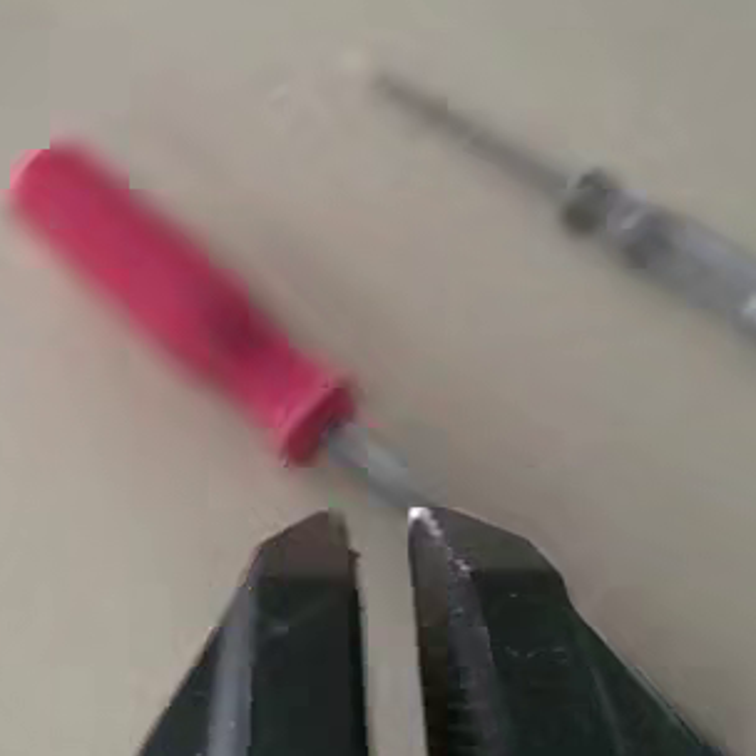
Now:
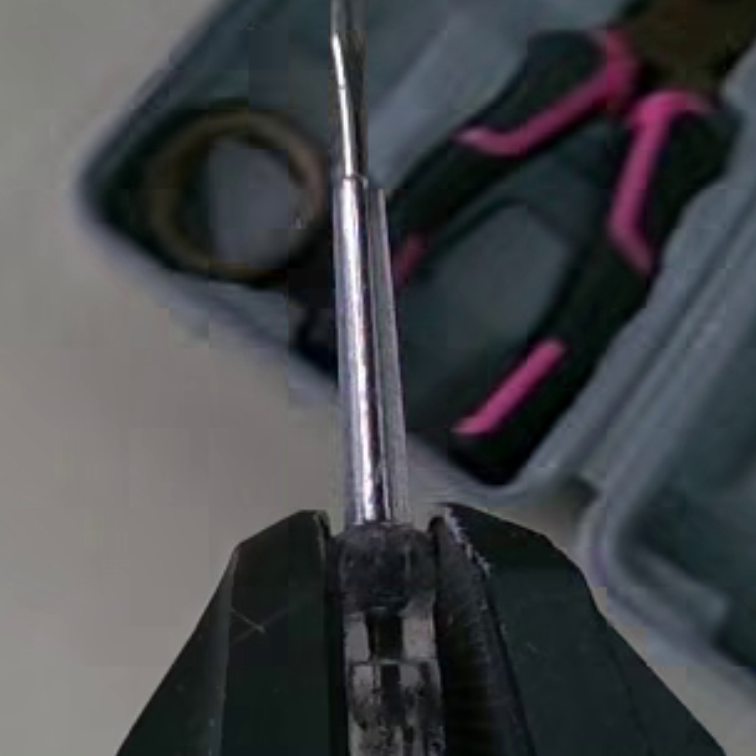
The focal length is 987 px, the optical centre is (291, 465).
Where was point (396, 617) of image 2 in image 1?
moved
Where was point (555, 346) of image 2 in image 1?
out of view
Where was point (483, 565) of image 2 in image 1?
on the gripper
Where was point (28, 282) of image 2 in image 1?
out of view
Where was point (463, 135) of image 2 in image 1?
out of view
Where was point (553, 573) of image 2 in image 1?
on the gripper
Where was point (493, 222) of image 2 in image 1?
out of view
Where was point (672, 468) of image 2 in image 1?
out of view
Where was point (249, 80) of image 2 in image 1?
out of view
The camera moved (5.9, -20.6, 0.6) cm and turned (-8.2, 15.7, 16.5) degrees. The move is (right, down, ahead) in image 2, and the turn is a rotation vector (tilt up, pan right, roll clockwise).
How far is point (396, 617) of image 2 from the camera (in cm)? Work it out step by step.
Match in image 1: it moved, so can't triangulate
Estimated depth ≈ 9.4 cm
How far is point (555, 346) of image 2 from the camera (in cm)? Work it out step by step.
Match in image 1: out of view, so can't triangulate
Estimated depth ≈ 21.0 cm
